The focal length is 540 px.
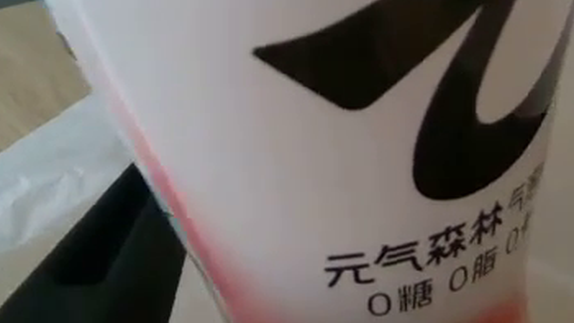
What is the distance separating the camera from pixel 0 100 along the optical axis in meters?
0.466

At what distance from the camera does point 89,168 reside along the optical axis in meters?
0.326

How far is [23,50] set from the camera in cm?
58.5

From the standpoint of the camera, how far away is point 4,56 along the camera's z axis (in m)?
0.573
